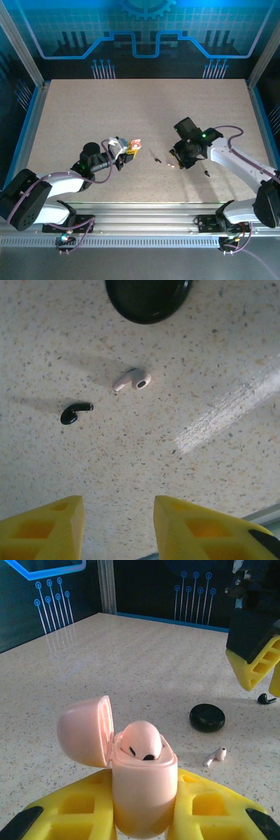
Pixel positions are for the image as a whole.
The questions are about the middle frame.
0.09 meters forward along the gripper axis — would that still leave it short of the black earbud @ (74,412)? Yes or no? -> yes
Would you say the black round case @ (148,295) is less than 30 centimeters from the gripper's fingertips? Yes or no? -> yes
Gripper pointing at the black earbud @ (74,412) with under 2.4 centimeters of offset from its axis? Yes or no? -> no
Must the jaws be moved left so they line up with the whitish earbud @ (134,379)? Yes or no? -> no
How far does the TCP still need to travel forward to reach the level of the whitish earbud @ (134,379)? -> Close to 92 millimeters.
